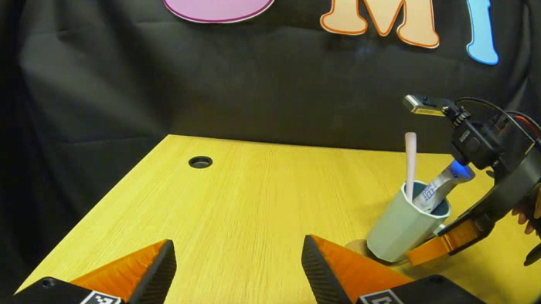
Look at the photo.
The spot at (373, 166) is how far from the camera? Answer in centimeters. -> Roughly 60.0 cm.
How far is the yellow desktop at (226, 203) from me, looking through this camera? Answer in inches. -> I'd say 16.6 in.
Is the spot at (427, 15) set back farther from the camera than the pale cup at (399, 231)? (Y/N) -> Y
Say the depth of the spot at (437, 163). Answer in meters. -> Depth: 0.636 m.
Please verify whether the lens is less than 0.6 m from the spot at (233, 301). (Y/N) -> Y
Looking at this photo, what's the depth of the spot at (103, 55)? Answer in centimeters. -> Its depth is about 46.3 cm.
